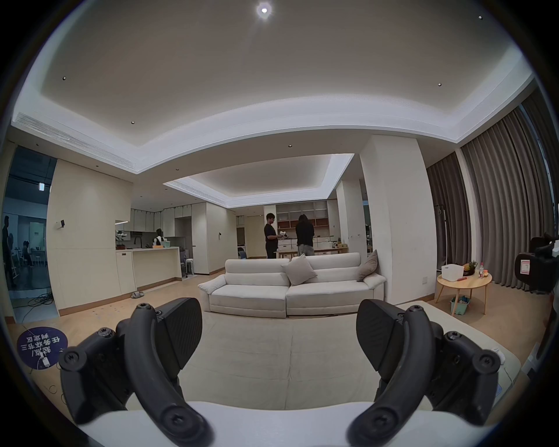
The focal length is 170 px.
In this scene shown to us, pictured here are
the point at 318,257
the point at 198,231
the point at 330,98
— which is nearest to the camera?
the point at 330,98

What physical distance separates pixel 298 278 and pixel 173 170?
9.299ft

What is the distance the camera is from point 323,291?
199.7cm

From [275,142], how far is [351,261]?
2.15m

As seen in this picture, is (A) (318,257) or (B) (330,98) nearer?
(B) (330,98)

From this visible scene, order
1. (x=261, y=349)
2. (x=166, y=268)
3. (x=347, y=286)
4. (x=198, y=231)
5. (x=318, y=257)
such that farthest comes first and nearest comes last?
(x=198, y=231) → (x=166, y=268) → (x=318, y=257) → (x=347, y=286) → (x=261, y=349)

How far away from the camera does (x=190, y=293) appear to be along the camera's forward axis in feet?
9.97

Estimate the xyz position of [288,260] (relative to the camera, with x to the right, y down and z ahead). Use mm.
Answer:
(149, 598, 2696)

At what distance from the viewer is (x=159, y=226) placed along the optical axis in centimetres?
553.5

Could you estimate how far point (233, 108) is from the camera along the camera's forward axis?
1.72m

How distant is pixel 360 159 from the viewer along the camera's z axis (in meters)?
2.40

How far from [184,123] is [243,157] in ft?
3.51

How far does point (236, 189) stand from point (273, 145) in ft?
10.85

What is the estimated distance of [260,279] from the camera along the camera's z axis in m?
2.62

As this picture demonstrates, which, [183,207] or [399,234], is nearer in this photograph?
[399,234]

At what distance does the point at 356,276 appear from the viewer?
2230 millimetres

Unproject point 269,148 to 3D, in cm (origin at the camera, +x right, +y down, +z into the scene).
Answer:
(-15.4, -110.6, 226.0)

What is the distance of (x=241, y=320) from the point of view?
3.759 ft

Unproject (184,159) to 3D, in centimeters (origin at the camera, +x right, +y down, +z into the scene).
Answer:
(-148.2, -101.6, 218.4)

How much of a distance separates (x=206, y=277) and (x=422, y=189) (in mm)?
5563

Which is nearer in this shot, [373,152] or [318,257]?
[373,152]

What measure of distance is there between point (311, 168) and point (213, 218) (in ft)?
12.06

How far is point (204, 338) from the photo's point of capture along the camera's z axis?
830 mm
